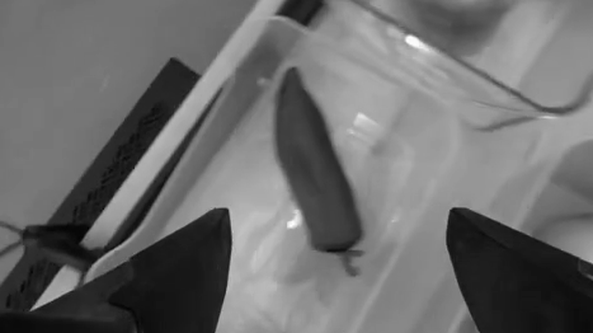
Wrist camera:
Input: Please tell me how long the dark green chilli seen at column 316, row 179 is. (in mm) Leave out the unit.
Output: 139
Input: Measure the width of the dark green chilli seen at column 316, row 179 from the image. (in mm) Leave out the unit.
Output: 37
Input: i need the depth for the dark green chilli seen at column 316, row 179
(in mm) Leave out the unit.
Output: 264
